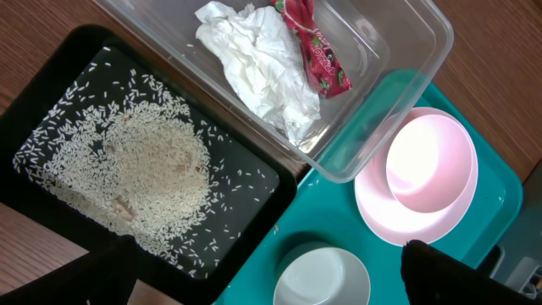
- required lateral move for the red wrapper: right
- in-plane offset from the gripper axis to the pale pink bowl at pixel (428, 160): 22 cm to the right; 10 cm down
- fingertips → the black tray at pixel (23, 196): 32 cm
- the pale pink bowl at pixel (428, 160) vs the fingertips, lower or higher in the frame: higher
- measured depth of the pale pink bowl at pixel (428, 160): 38 cm
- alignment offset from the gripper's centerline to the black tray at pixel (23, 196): 26 cm to the left; 9 cm down
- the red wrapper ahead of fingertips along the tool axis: 22 cm
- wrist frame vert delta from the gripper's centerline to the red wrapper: 2 cm up
